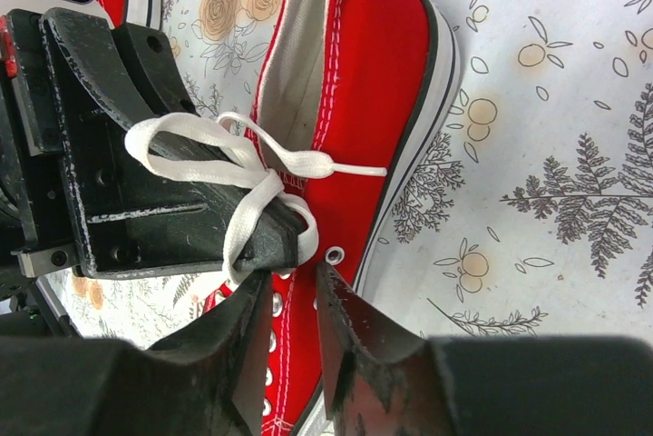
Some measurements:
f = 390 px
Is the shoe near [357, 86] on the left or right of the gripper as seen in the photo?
Right
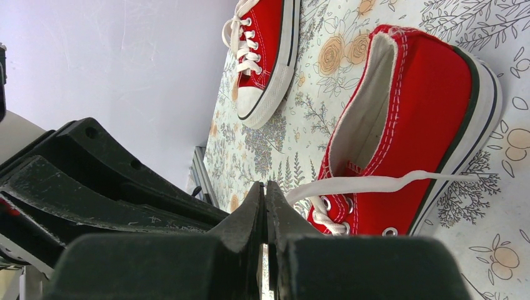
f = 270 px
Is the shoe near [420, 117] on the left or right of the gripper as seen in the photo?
Right
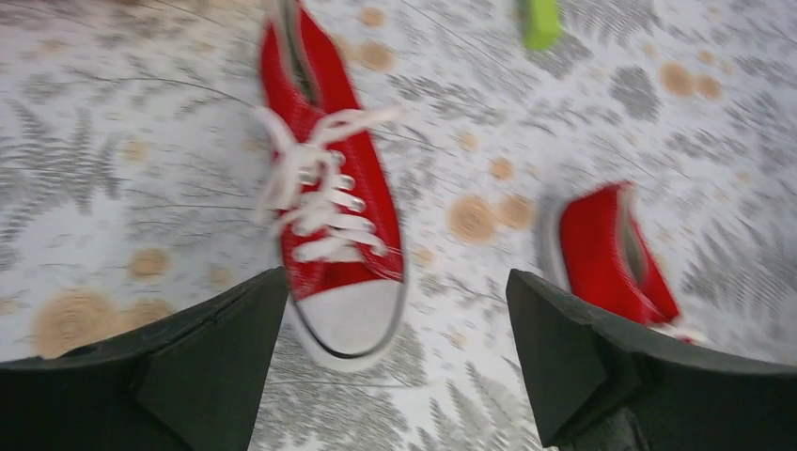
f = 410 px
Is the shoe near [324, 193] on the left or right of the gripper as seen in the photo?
Left
